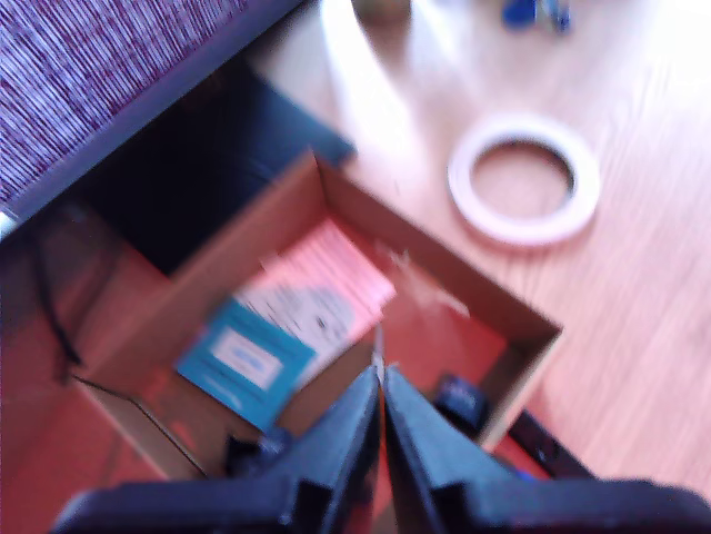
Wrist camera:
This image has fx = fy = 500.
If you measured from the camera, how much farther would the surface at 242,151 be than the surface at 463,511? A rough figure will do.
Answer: The surface at 242,151 sits deeper in the scene than the surface at 463,511, by 362 millimeters.
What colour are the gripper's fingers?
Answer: Dark grey or black
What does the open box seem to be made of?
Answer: It seems to be made of cardboard.
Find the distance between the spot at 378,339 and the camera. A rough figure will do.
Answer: The depth of the spot at 378,339 is 356 millimeters.
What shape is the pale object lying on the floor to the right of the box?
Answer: A round ring
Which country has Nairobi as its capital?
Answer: Kenya
